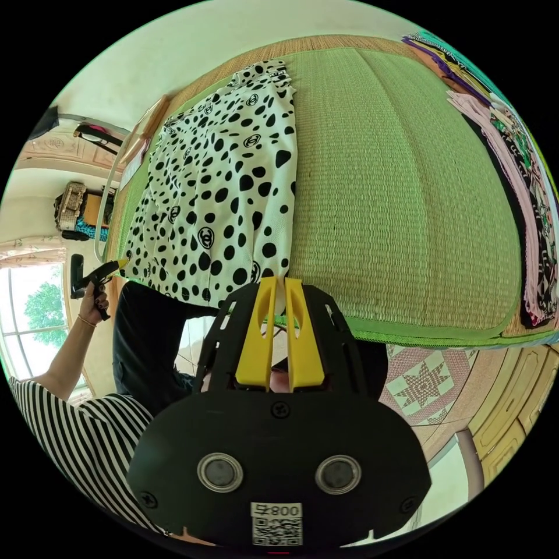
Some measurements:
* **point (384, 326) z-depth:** 0.122 meters
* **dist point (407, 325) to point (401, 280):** 0.039 meters
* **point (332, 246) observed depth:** 0.136 meters
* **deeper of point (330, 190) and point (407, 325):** point (330, 190)
